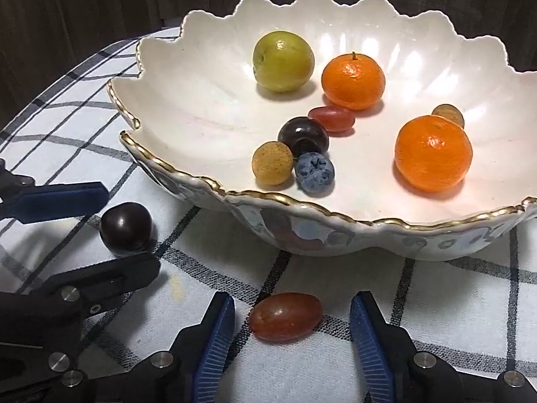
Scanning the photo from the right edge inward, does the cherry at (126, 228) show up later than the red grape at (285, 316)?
Yes.
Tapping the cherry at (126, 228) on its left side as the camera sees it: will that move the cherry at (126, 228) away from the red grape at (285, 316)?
No.
